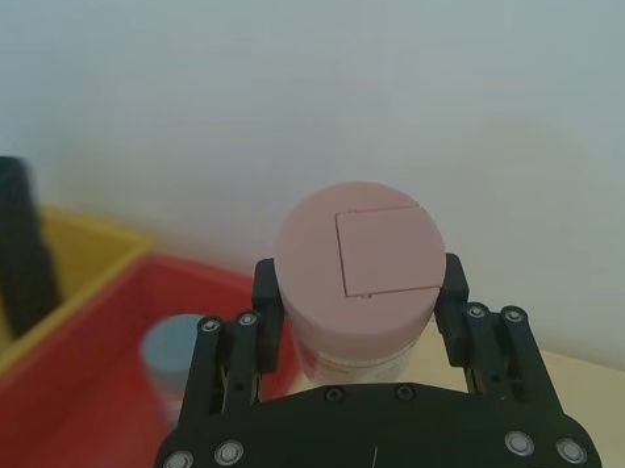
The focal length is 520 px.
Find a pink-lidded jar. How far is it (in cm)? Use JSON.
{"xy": [359, 258], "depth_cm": 15.6}
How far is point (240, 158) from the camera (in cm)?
40.8
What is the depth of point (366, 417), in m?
0.109
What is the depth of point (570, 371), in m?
0.325
